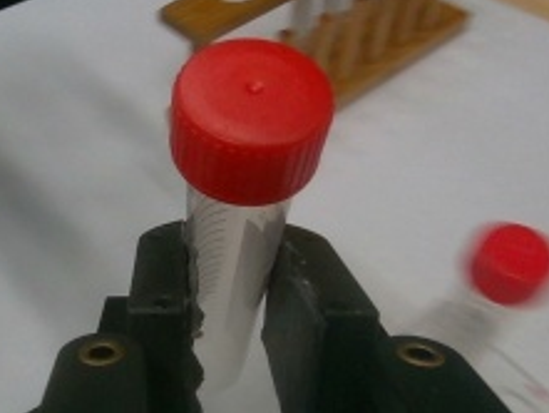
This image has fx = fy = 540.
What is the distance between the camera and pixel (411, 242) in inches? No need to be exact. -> 12
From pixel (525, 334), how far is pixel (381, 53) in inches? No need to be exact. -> 8
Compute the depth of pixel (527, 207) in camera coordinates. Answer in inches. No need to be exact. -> 13
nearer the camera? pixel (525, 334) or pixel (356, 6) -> pixel (525, 334)
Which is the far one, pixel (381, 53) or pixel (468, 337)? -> pixel (381, 53)
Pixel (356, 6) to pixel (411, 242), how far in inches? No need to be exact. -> 6
